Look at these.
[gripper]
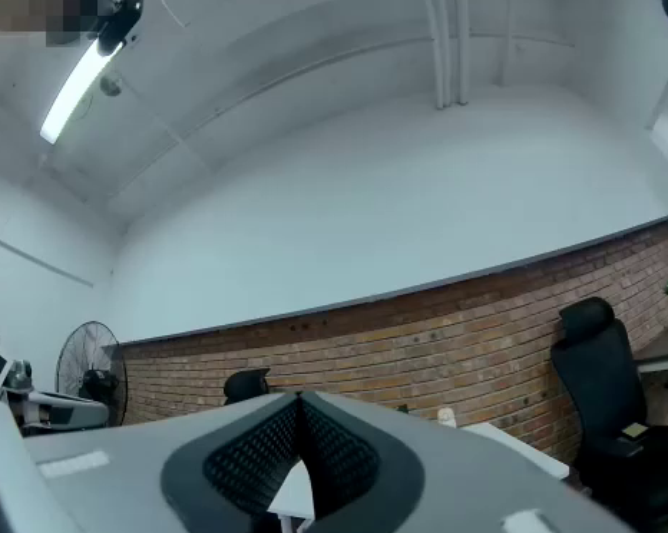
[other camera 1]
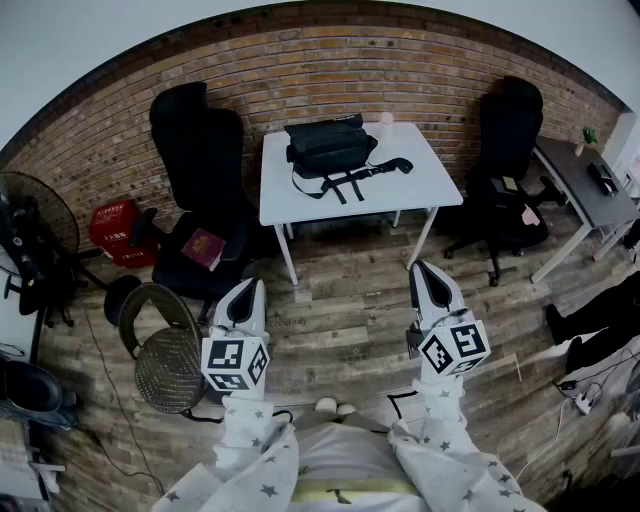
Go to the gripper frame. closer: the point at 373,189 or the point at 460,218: The point at 460,218.
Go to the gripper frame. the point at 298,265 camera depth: 1197 mm.
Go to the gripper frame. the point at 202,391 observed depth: 1130 mm.
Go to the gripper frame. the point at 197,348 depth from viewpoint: 1282 mm.
